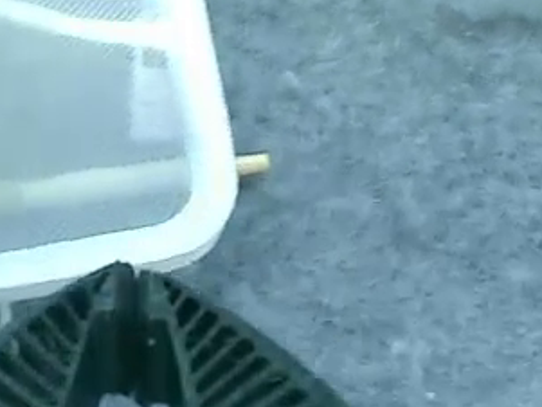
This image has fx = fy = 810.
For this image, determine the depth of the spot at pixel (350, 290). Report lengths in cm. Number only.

24.9

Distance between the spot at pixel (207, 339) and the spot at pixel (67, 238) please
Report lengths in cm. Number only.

14.6

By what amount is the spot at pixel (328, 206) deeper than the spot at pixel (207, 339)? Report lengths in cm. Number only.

14.0

